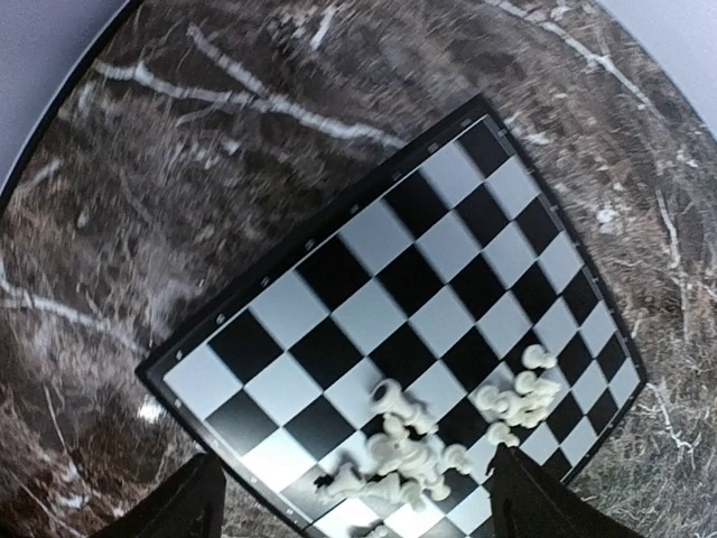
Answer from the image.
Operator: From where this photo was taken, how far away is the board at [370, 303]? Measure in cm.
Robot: 21.4 cm.
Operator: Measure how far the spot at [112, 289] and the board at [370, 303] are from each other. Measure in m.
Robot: 0.156 m.
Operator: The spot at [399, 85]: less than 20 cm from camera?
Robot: Nope.
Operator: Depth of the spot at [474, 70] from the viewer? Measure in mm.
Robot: 249 mm.
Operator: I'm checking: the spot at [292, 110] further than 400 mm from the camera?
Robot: Nope.
